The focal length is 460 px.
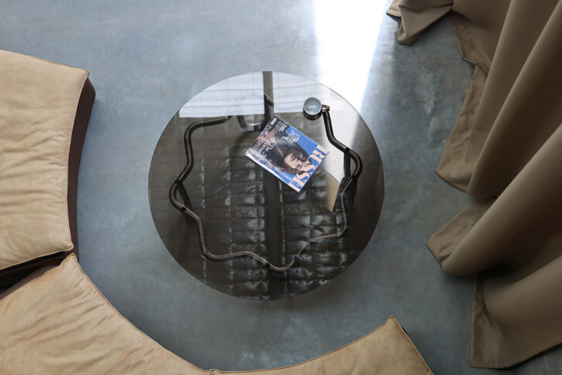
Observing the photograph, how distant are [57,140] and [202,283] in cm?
95

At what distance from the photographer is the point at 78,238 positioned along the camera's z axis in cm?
231

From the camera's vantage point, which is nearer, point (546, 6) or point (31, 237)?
point (546, 6)

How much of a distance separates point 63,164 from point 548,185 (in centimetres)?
195

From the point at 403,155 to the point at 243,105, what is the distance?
882mm

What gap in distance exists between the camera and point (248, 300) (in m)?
2.22

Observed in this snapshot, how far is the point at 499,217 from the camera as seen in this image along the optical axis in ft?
5.25

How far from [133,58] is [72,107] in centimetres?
58

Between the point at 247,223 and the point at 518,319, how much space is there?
3.78ft

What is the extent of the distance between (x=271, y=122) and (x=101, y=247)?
107 centimetres

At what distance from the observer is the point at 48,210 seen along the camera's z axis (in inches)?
78.9

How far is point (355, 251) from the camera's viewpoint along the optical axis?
198 centimetres

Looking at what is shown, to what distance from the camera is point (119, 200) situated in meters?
2.38

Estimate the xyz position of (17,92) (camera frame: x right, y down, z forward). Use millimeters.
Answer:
(-1208, -434, 2110)

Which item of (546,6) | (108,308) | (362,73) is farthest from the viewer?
(362,73)

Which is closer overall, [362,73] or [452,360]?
[452,360]

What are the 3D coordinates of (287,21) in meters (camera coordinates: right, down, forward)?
(0.04, -0.96, 2.67)

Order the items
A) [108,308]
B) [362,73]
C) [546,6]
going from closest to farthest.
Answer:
[546,6], [108,308], [362,73]

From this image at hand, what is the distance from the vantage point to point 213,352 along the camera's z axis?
6.99ft

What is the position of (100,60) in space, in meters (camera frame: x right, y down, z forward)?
(-1.02, -0.72, 2.60)

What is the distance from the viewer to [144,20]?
2.67 meters

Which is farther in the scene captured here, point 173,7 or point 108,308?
point 173,7

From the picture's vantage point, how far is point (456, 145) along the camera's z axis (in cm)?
238
